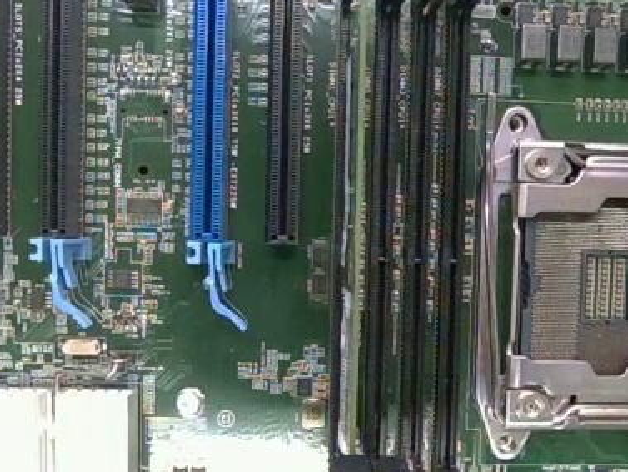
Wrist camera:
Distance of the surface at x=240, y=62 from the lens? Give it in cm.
roughly 19.0 centimetres
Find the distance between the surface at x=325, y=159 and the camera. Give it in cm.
roughly 19.0 centimetres
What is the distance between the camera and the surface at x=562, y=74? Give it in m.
roughly 0.191 metres
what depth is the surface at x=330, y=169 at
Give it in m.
roughly 0.190 metres
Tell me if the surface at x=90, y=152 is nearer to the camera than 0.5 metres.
yes
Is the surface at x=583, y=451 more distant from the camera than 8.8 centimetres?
yes
